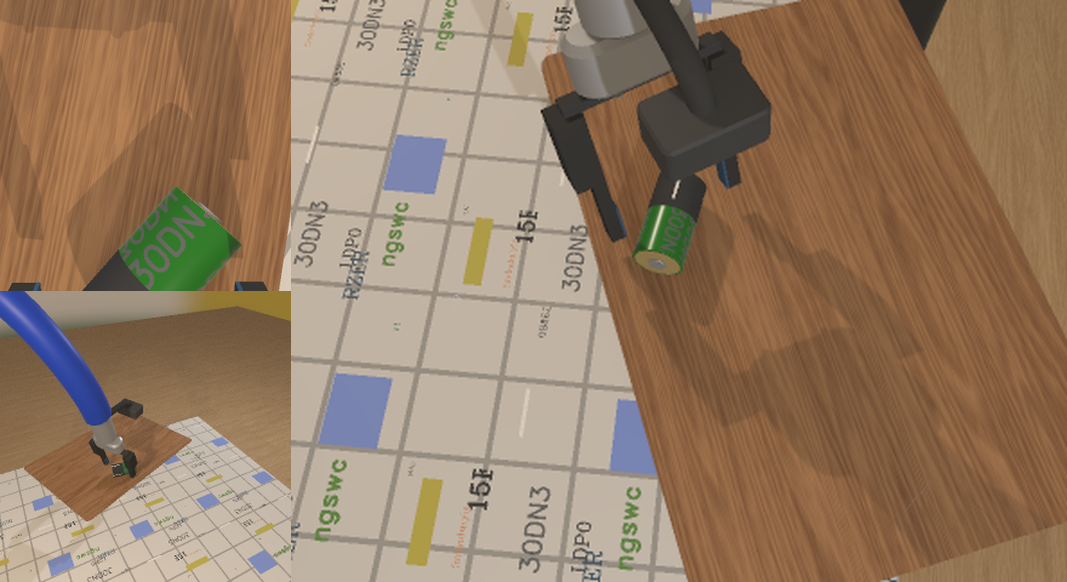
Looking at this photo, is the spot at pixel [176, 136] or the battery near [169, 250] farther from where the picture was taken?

The spot at pixel [176, 136].

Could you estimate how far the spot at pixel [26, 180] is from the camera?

Approx. 16.7 cm.

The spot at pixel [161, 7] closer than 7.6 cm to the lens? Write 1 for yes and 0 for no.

0

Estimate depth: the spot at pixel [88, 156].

Approx. 16.6 cm.

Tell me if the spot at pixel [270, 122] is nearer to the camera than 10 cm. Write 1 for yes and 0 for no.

0

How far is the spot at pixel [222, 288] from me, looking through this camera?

Approx. 15.9 cm.

